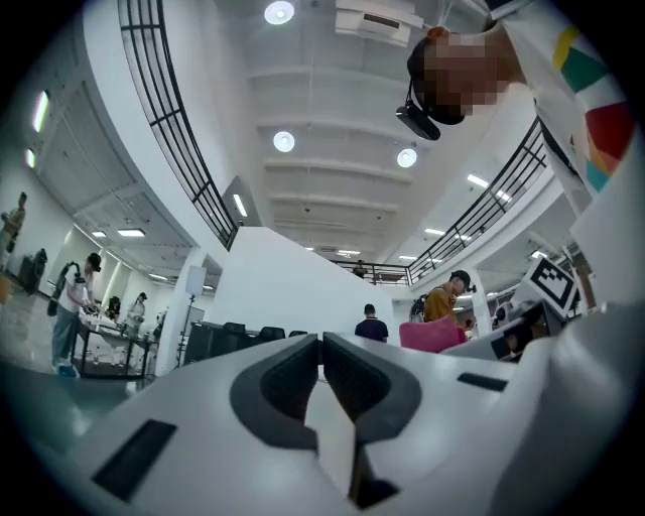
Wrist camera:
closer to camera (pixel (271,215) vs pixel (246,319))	pixel (246,319)
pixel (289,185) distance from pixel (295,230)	2.76 meters
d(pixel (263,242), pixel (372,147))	5.01 meters
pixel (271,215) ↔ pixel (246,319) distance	5.43 meters
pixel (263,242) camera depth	4.02 meters
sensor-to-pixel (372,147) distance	4.68 meters
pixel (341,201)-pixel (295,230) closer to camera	pixel (341,201)
